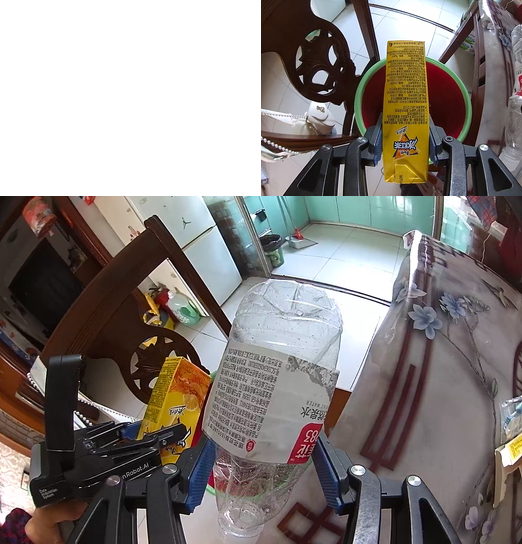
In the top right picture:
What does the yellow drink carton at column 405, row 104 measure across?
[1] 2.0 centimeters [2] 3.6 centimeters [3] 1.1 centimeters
[2] 3.6 centimeters

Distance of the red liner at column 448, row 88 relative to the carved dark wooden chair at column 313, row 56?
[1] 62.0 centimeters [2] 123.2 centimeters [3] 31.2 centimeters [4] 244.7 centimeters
[3] 31.2 centimeters

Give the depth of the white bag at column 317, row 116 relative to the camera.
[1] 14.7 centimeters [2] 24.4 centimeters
[2] 24.4 centimeters

